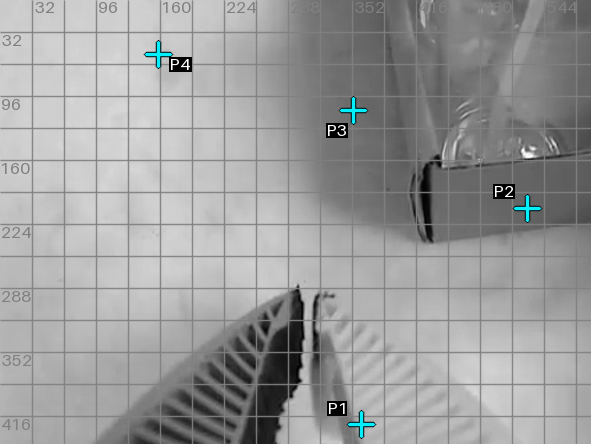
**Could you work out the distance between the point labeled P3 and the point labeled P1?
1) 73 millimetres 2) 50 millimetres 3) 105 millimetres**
3

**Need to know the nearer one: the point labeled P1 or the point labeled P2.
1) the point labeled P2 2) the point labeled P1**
2

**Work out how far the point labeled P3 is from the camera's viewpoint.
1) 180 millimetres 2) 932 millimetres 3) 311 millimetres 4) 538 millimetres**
1

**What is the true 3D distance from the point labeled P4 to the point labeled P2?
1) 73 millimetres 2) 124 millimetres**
2

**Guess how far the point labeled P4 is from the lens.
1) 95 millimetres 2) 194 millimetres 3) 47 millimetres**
2

